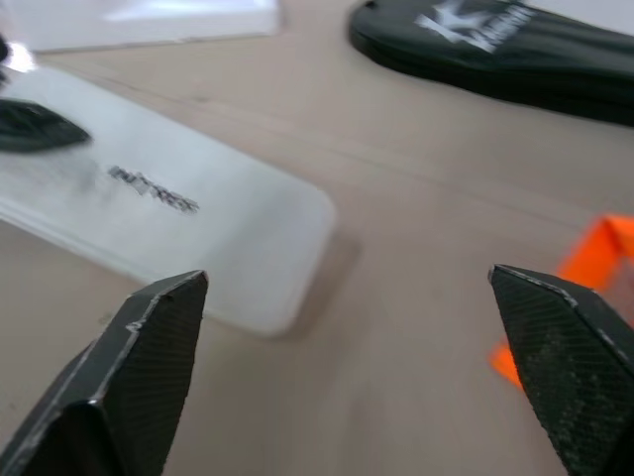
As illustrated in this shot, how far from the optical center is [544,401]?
3.04 inches

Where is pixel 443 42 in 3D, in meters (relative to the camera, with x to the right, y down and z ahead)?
(0.132, -0.197, 0.390)

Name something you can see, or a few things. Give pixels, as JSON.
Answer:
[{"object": "orange strap", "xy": [594, 258]}]

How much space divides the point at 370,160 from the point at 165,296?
239 millimetres

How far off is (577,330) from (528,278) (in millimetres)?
18

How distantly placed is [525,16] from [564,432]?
1.575 ft

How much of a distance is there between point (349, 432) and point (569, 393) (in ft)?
0.337

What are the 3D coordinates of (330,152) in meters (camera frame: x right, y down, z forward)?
(0.014, -0.064, 0.296)

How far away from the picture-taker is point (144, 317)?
6.9 centimetres

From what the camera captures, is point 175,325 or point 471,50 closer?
point 175,325

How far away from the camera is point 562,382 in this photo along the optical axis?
0.072 m

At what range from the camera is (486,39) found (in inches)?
15.35

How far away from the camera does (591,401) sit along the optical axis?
6.4cm

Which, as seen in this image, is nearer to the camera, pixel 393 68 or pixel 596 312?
pixel 596 312

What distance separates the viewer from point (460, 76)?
37.3 centimetres

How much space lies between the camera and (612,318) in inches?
2.63

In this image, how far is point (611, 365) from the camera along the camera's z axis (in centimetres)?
6.0

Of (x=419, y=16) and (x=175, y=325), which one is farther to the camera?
(x=419, y=16)
